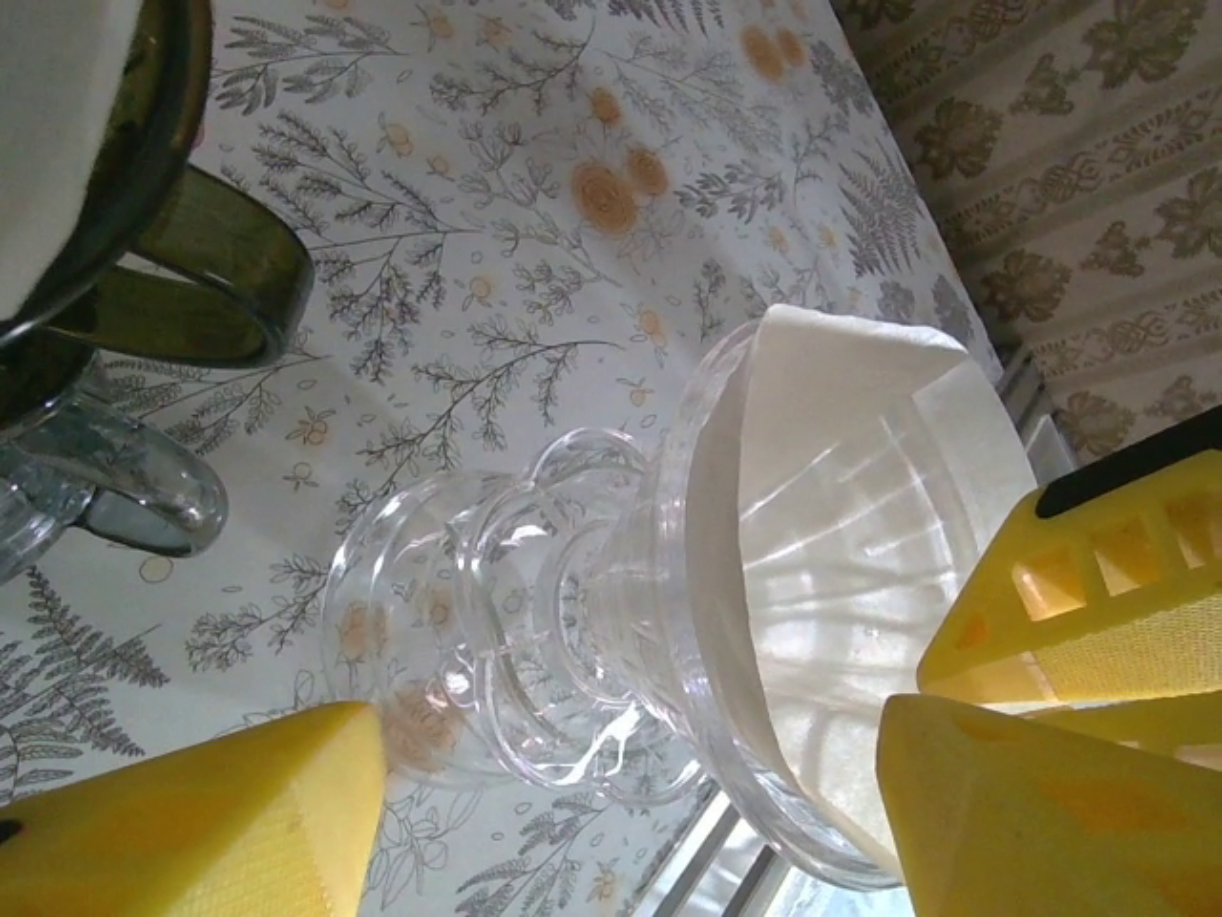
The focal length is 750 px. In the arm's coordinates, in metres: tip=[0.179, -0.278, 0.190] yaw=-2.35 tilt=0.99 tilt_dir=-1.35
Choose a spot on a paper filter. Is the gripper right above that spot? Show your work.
Paper filter: at (841, 497)
Spot straight below the gripper: (263, 722)
Offset right in the picture ≈ 0.084 m
Offset up in the picture ≈ 0.050 m
Picture right, in the arm's axes = (cos(yaw), sin(yaw)) = (cos(-2.35), sin(-2.35)) = (-0.703, -0.711)
Picture up, in the arm's axes = (-sin(yaw), cos(yaw)) = (0.711, -0.703)
Move = offset right × picture right + offset up × picture up = 0.084 × (-0.703, -0.711) + 0.050 × (0.711, -0.703) = (-0.024, -0.095) m
Target = tip + move = (0.179, -0.278) + (-0.024, -0.095) = (0.155, -0.373) m
Length of the move = √((-0.024)² + (-0.095)²) = 0.098 m
Lined up (within 0.02 m)? 0.098 ≥ 0.02, so no
